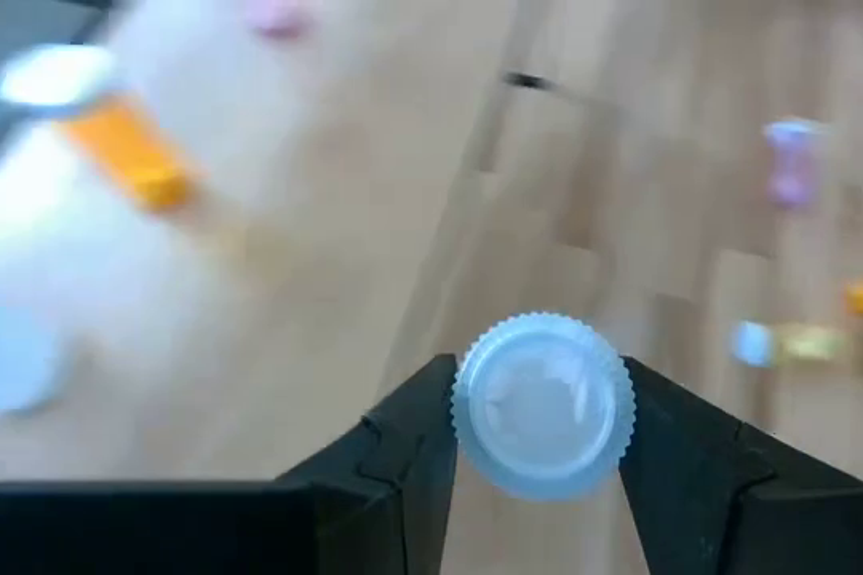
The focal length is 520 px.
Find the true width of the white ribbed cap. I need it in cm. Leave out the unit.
3.1
